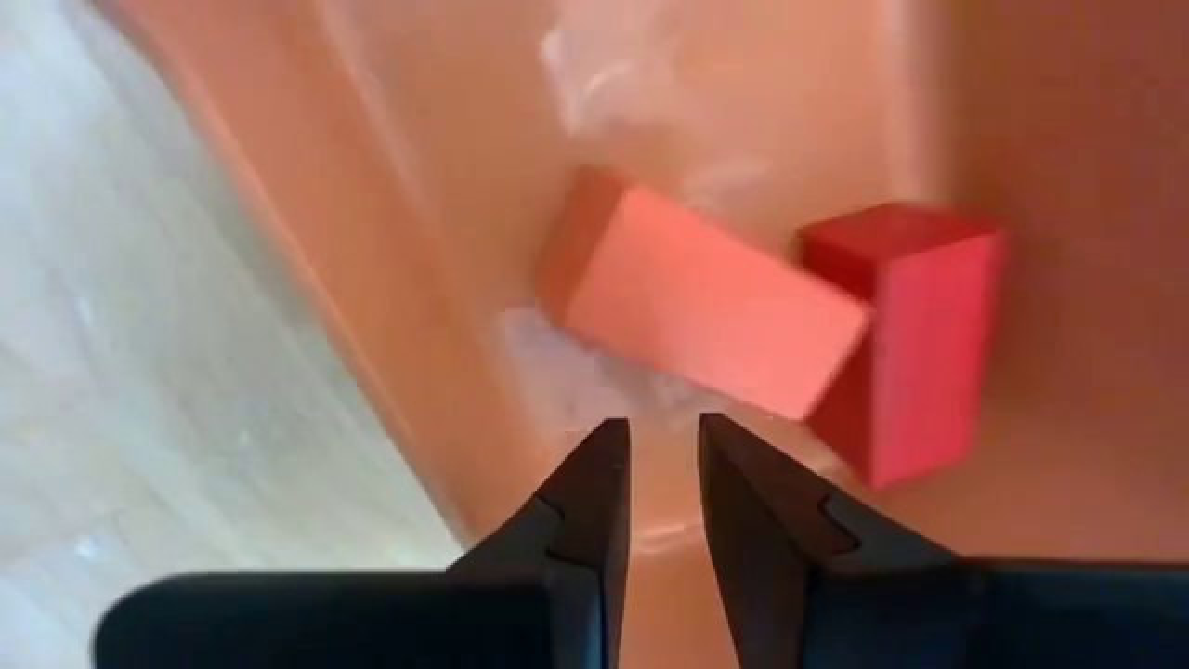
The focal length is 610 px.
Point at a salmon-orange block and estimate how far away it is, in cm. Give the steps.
Pixel: (662, 290)
Edge pixels: (669, 370), (728, 234)
Size in the image = √((728 - 669)² + (370 - 234)²) = 148 px
True size ≈ 2.8 cm
Distance from the camera = focal length × true size / size in the image = 610 × 2.8 / 148 = 11.5 cm
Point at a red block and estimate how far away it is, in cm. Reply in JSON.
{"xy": [911, 257], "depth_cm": 12.8}
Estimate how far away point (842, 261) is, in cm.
13.6
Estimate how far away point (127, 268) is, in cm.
11.7
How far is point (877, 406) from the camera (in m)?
0.143
